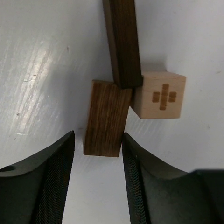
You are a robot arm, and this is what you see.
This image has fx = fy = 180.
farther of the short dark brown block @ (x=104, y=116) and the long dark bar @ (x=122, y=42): short dark brown block
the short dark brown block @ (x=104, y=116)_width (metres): 0.03
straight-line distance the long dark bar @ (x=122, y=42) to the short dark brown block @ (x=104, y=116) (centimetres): 5
